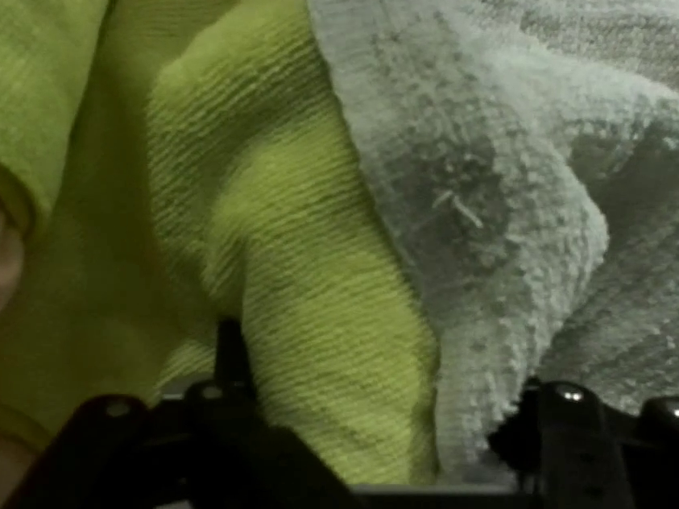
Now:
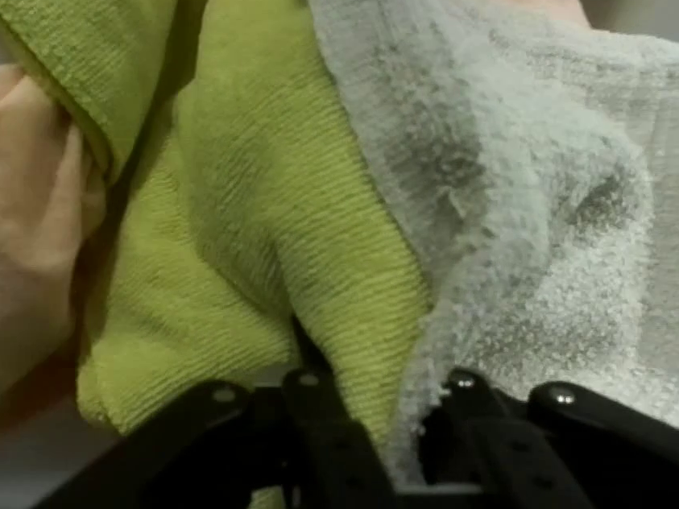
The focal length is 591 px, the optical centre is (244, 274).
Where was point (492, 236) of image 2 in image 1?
moved
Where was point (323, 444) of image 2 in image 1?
on the gripper
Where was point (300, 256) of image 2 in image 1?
moved
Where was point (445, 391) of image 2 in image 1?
on the gripper
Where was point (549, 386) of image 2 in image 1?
on the gripper
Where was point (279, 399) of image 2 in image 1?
on the gripper
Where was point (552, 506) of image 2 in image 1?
on the gripper
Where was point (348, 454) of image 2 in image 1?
on the gripper
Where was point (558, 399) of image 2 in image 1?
on the gripper
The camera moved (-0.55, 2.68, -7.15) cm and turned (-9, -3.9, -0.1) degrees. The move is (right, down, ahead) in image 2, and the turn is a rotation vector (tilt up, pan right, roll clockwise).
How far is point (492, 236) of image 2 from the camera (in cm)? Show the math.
In image 1: it moved, so can't triangulate
Depth by eye ≈ 12.0 cm
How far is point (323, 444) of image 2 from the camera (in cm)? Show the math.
In image 1: it moves with the camera, so can't triangulate
Depth by eye ≈ 9.7 cm
